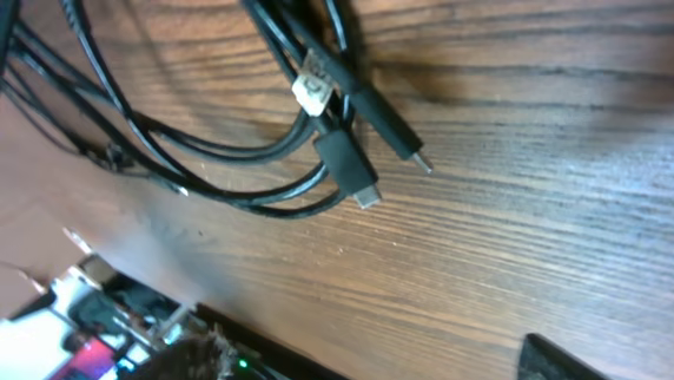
Width across the black USB plug at (338, 149), please. Use m.
0.012 m
Length of the black USB plug at (338, 149) (m)?
0.027 m
What distance is the black USB plug at (338, 149) from the camera at (m)?
0.119 m
